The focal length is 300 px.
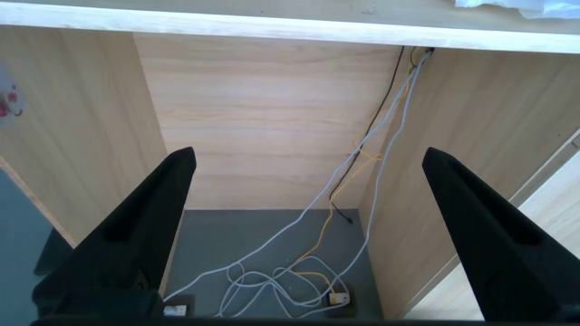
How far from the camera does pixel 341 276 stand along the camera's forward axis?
47.03 inches

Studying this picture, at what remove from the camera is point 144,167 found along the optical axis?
2.899ft

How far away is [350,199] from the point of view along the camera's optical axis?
133.2 centimetres

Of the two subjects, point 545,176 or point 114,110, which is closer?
point 545,176

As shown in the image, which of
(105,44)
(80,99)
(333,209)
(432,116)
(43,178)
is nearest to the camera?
(43,178)

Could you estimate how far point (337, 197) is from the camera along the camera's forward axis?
1319mm

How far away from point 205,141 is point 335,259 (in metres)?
0.68

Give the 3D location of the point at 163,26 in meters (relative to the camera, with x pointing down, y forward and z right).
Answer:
(-0.130, 0.263, -0.110)

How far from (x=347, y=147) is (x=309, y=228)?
1.305ft

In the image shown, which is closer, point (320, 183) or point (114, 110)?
point (114, 110)

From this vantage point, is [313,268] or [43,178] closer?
[43,178]

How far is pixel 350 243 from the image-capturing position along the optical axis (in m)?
1.28

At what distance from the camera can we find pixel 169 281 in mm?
1157

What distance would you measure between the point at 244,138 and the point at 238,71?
0.25 metres

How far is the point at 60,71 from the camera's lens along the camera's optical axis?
1.718 ft

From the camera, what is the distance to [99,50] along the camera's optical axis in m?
0.64

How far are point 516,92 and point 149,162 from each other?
2.989ft

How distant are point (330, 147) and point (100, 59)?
2.408ft

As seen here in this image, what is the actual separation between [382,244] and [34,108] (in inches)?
41.03

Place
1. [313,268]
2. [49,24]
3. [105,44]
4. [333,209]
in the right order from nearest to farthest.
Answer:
1. [49,24]
2. [105,44]
3. [313,268]
4. [333,209]

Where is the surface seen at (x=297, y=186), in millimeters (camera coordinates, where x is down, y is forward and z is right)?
(40, 1265, 27)

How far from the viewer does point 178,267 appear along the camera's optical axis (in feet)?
3.88

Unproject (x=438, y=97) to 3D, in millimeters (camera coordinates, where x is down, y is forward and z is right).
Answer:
(-205, 791, 378)
